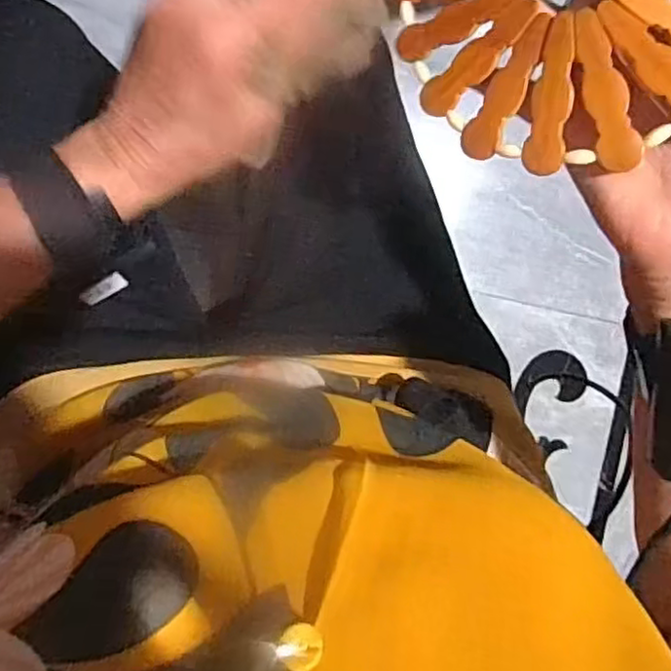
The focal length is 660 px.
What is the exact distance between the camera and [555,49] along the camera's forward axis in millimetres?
263

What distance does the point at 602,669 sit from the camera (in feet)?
0.72

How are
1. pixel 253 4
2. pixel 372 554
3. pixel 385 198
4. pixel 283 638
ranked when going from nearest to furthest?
1. pixel 283 638
2. pixel 372 554
3. pixel 253 4
4. pixel 385 198

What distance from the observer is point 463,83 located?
295 millimetres

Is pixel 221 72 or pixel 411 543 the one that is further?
pixel 221 72

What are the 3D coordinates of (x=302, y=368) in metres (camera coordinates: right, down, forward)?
(-0.020, 0.017, 0.401)

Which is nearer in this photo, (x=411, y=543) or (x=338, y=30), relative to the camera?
(x=411, y=543)

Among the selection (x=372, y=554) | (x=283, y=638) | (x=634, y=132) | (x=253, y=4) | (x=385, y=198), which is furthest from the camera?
(x=385, y=198)

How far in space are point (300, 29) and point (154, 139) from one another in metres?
0.09

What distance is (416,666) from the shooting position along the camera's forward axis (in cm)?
21.7

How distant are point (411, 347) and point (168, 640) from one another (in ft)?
1.09

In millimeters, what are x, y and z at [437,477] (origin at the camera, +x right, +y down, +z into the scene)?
(41, 54, 274)

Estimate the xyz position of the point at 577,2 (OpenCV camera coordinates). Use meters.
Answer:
(0.102, -0.140, 0.256)

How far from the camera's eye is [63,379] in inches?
16.13

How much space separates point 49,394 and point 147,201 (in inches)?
5.96

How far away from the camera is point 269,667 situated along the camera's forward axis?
208 mm

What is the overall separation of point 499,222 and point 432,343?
56.8 cm

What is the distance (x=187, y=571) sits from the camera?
0.764 ft

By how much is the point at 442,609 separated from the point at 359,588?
0.03m

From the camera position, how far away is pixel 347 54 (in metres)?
0.33

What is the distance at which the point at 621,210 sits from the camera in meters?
0.28

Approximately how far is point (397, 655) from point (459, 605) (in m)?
0.03
